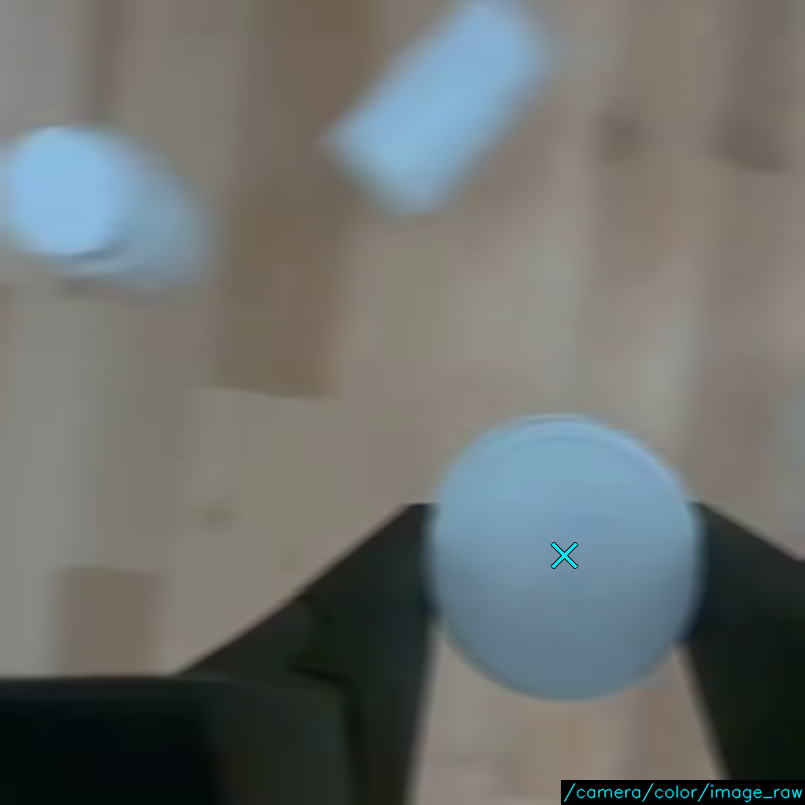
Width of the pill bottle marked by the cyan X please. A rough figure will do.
3 centimeters.
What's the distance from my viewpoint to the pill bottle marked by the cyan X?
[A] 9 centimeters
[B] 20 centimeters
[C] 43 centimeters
[A]
